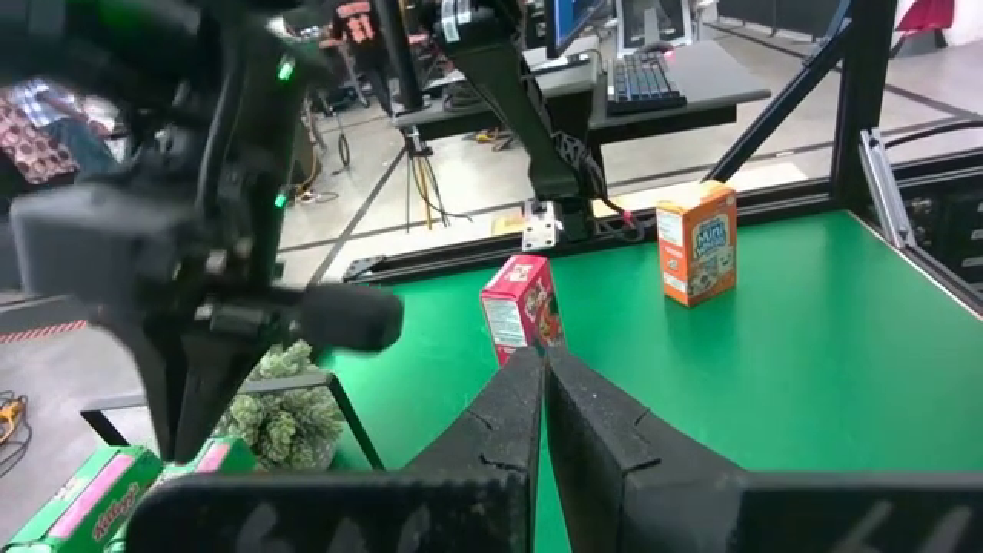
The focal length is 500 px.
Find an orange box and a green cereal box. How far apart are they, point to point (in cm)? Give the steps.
Orange box: at (698, 215), depth ≈ 51.8 cm
Green cereal box: at (72, 527), depth ≈ 27.9 cm
Gap in the image plane ≈ 49.6 cm
Depth gap = 51.8 - 27.9 = 23.9 cm
Distance = √(gap in the image plane² + depth gap²) = √(49.6² + 23.9²) = 55.1 cm
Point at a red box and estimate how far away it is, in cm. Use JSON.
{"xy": [519, 306], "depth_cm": 45.9}
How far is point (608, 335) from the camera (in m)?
0.562
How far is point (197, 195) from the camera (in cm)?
19.9
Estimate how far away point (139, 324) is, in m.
0.212
